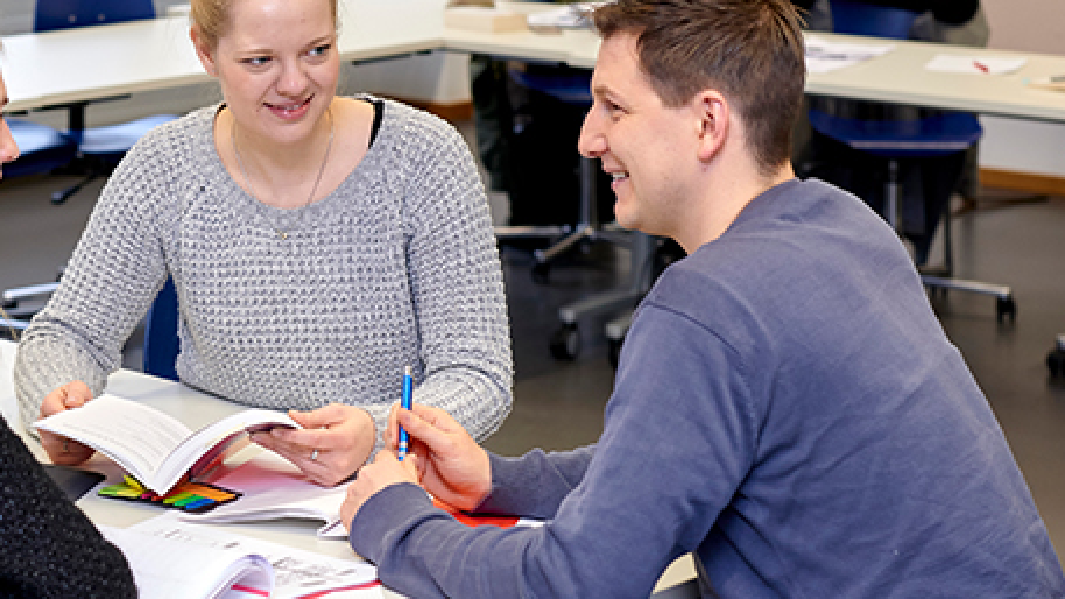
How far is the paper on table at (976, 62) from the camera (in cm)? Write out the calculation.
Endpoints: (927, 62), (1023, 65)
Physical size ≈ 24.1 cm
Size in pixels = √((1023 − 927)² + (65 − 62)²) = 96 px
Focal length ≈ 1930 px
Distance = focal length × physical size / size in pixels = 1930 × 24.1 / 96 = 484.5 cm
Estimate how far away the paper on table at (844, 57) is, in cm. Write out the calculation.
Endpoints: (804, 48), (894, 48)
Physical size ≈ 23.1 cm
Size in pixels = 894 − 804 = 90 px
Distance = focal length × physical size / size in pixels = 1930 × 23.1 / 90 = 495.4 cm
